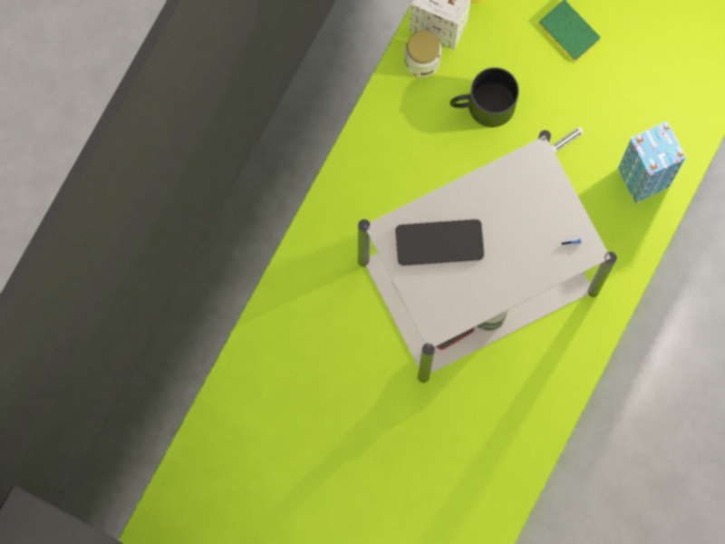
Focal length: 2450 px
The phone located at (439, 242) lies at a distance from the jar located at (422, 53) of about 1.4ft.
The sponge located at (569, 31) lies at a distance from the screwdriver located at (566, 140) of about 0.7ft.
The point at (430, 92) lies at a distance from the point at (496, 227) of about 1.5ft.
The point at (526, 307) lies at a distance from the point at (388, 30) of about 3.8ft.
The point at (403, 295) lies at a distance from the point at (594, 148) of about 1.8ft.
The estimated depth of the sponge located at (569, 31) from the camera is 14.5ft.
